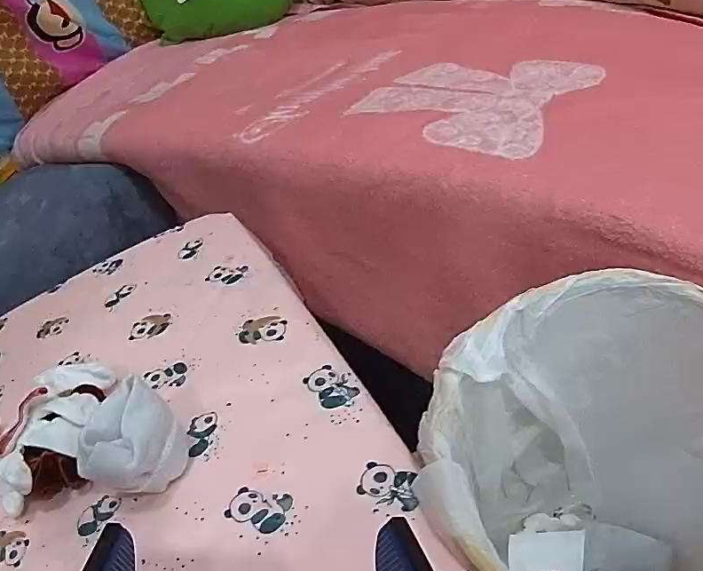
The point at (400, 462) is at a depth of 27 cm.
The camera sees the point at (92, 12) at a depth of 101 cm.
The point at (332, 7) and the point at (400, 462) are 113 cm apart.
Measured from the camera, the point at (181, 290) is 44 cm away.
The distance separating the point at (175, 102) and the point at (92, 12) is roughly 51 cm.
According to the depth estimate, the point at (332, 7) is 114 cm from the camera.
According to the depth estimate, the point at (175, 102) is 76 cm from the camera.
